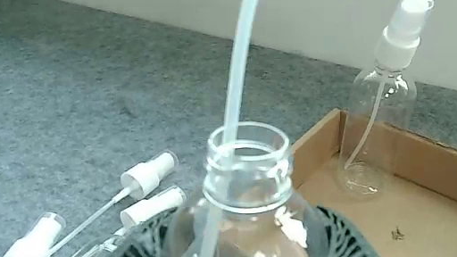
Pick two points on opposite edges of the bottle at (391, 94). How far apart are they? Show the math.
True size ≈ 4.0 cm
Edges: (353, 84), (414, 101)
Apparent size = sqrt((414 - 353)^2 + (101 - 84)^2) = 63 px
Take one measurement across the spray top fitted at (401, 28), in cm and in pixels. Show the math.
True size ≈ 1.8 cm
Edges: (389, 23), (419, 37)
Apparent size = sqrt((419 - 389)^2 + (37 - 23)^2) = 33 px
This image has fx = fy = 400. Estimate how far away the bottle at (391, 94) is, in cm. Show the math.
Distance from the camera = focal length * true size / apparent size = 400 * 4.0 / 63 = 25.4 cm
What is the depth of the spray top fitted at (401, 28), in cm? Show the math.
Distance from the camera = focal length * true size / apparent size = 400 * 1.8 / 33 = 21.8 cm
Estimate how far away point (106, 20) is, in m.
0.555
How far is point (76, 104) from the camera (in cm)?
38.7
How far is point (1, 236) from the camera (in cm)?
26.2
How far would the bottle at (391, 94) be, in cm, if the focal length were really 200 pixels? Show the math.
Distance from the camera = focal length * true size / apparent size = 200 * 4.0 / 63 = 12.7 cm
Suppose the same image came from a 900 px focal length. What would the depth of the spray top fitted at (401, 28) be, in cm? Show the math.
Distance from the camera = focal length * true size / apparent size = 900 * 1.8 / 33 = 49.1 cm
